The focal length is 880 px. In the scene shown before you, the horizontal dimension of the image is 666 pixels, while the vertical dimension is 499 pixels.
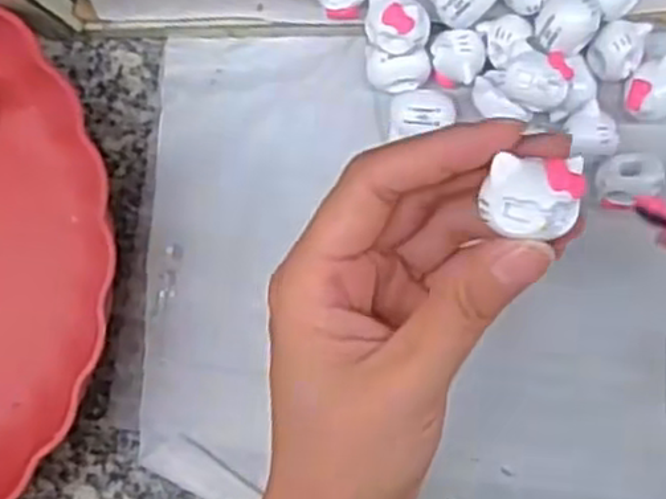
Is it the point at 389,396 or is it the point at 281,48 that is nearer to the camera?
the point at 389,396

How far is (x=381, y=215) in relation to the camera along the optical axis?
8.95 inches

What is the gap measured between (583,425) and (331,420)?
0.499 feet

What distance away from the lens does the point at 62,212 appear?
14.93 inches

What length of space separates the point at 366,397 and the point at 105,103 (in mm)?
216

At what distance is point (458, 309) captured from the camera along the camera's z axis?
22.4cm

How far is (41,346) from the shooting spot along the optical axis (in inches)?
15.11

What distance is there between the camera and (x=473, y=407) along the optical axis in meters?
0.35

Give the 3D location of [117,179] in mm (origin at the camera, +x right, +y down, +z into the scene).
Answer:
(-91, -30, 383)

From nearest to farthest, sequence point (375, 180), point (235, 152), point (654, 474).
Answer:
point (375, 180)
point (654, 474)
point (235, 152)

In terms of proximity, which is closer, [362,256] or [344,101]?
[362,256]

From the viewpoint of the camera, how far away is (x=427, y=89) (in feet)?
1.16

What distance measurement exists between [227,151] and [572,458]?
0.618ft

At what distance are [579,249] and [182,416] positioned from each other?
177 mm

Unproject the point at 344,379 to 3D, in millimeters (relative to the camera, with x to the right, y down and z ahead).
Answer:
(3, 34, 228)

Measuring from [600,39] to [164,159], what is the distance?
18.0 cm

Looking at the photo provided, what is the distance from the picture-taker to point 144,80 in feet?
1.26

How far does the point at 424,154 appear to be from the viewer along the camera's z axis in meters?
0.22

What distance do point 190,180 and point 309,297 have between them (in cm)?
15.7

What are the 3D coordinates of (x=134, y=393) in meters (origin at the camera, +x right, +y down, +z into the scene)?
(-0.083, 0.060, 0.376)

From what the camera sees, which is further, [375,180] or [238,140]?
[238,140]

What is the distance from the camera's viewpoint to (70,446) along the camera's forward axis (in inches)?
15.14

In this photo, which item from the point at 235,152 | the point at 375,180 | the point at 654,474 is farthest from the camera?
the point at 235,152
